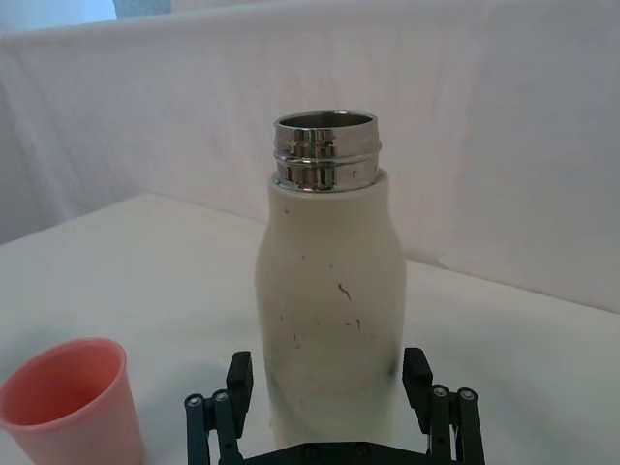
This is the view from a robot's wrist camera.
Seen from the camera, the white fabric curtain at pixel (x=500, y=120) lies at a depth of 363 mm.
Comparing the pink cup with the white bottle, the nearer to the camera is the white bottle.
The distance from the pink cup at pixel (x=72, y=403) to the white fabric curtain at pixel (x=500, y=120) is 422 mm.
